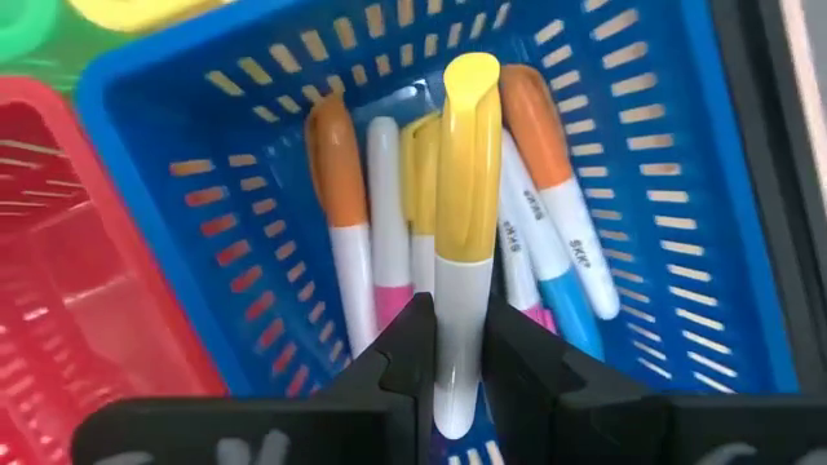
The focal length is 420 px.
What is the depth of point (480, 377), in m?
0.097
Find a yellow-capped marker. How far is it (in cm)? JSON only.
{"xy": [472, 118], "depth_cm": 7.2}
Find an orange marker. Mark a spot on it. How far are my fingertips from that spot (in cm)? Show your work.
Where the fingertips would meet: at (455, 306), depth ≈ 10.9 cm
Orange marker: at (533, 118), depth ≈ 12.4 cm
Forward = object depth - fingertip depth = 12.4 - 10.9 = 1.5 cm
Right of the fingertips ≈ 2.4 cm
Down from the fingertips ≈ -5.3 cm
Straight-line distance = √(forward² + right² + down²) = √(1.5² + 2.4² + (-5.3)²) = 6.0 cm
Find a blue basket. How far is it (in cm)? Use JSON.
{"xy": [202, 94], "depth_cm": 8.9}
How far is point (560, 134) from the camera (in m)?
0.126
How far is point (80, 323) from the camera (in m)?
0.137
